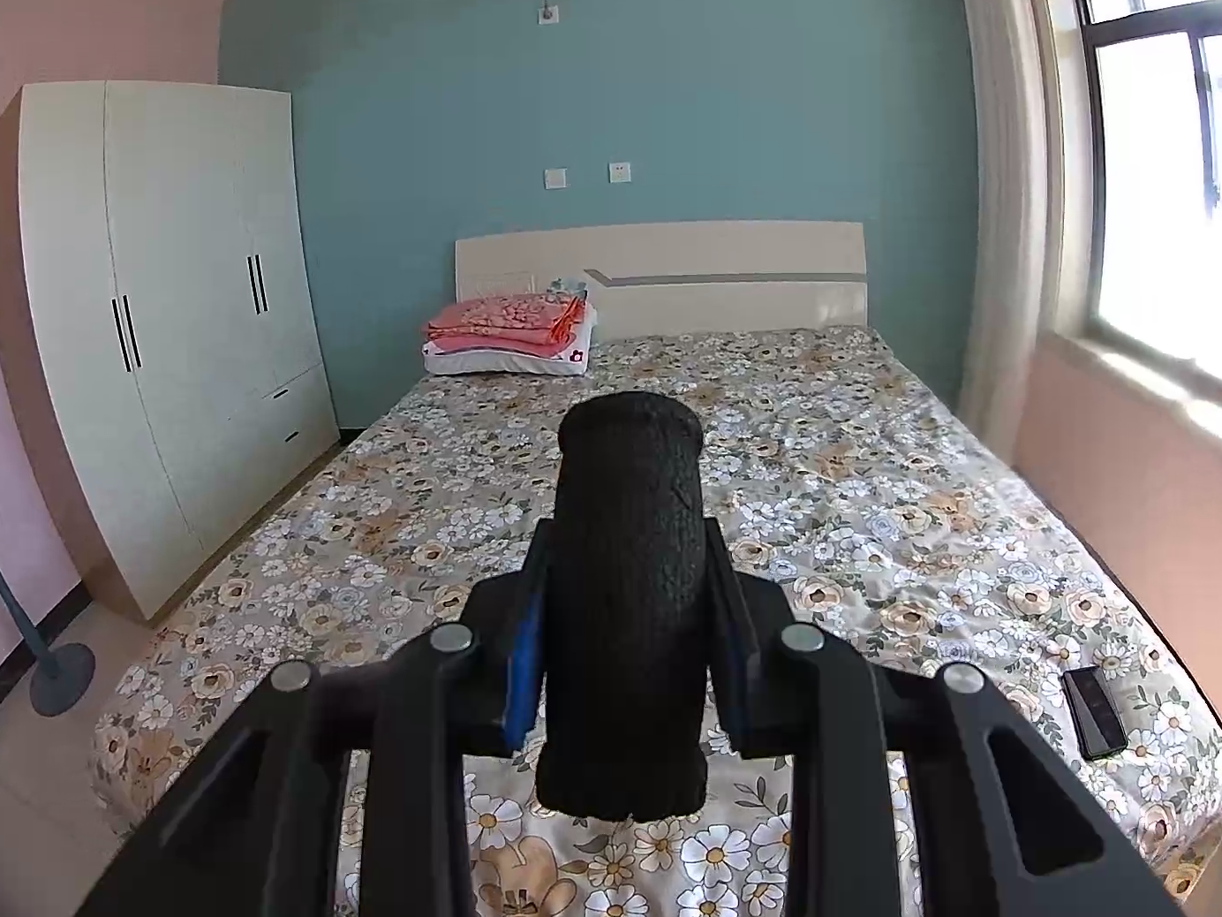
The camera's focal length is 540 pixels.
(1) hey, quick one: if someone slid the floral cloth near (844,488) over to the black cylinder, would it be getting closer to the camera or farther from it?
Solution: closer
(2) Which way, left or right, should the black cylinder be dragged across the image to reach the floral cloth near (844,488)?
Solution: right
(3) Suppose the fingers open to 5 cm. Is the black cylinder narrow enough to slip between them? Return a boolean.
Solution: True
